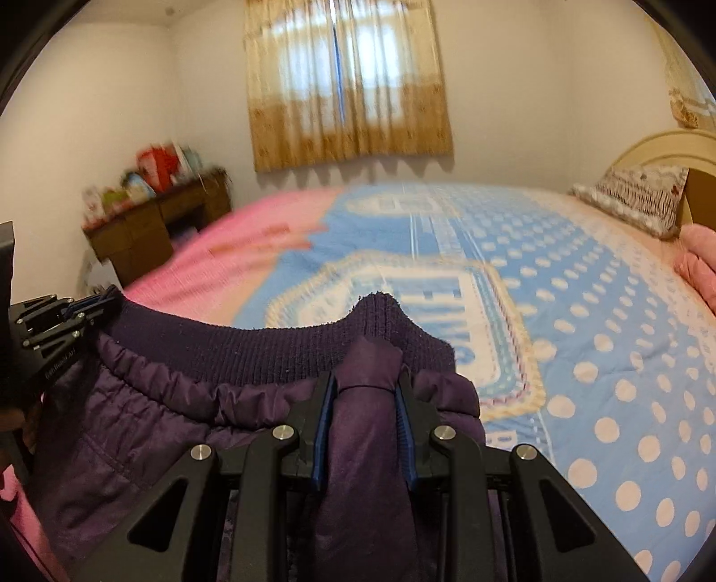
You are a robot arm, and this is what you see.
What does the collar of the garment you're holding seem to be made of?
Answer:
It seems to be made of ribbed knit fabric.
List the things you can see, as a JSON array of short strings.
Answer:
["purple padded garment", "black gripper jaws", "bed", "blue and pink bed cover with white dots", "patterned pillow", "headboard", "brown desk", "assorted items on the desk", "window", "curtains"]
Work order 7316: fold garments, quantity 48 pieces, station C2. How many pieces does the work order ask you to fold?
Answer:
The work order asks for 48 pieces.
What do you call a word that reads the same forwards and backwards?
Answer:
A palindrome
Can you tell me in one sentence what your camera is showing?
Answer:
Black gripper jaws are holding a dark purple padded garment in front of a bed with a blue and pink polka-dot cover, in a room with a curtained window and a brown desk.
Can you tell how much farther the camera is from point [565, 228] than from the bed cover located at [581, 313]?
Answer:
11.0 inches
